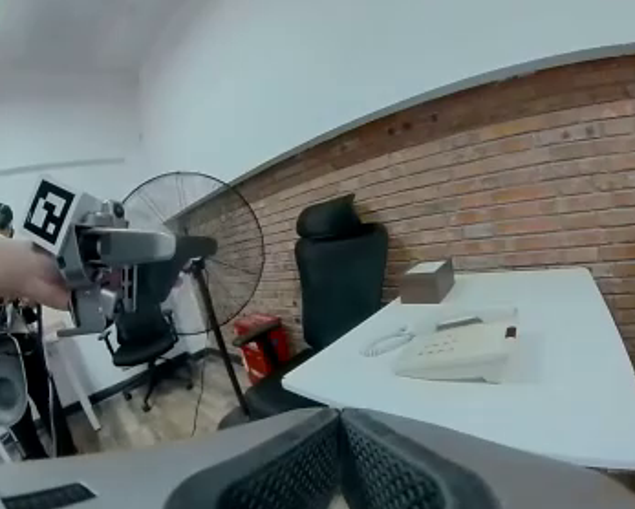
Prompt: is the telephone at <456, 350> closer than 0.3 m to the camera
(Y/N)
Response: N

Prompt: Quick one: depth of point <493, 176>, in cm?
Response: 90.4 cm

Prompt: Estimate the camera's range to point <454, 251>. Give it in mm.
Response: 1054 mm

